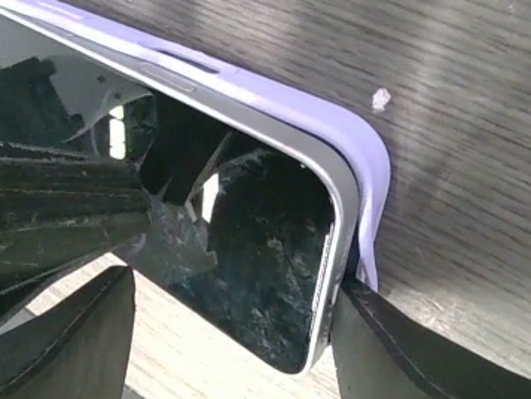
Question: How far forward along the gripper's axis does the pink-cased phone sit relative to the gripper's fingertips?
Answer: 0.9 cm.

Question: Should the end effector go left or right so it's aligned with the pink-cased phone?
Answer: Right.

